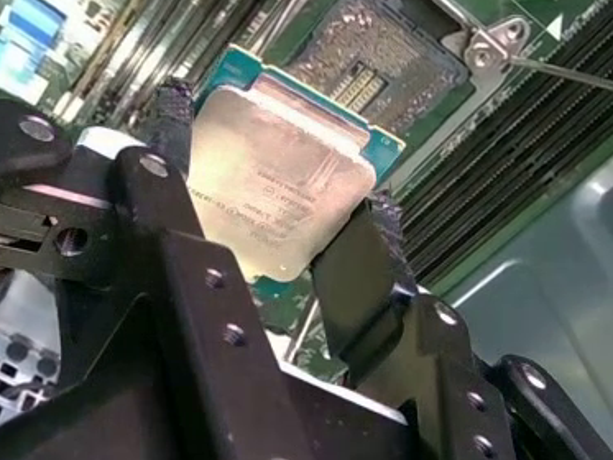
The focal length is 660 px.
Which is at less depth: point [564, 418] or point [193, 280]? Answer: point [193, 280]
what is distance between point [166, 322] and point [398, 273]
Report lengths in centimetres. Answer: 6.7
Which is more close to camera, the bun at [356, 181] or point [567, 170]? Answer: Not in view.
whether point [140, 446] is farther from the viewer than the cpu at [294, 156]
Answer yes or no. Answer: No.
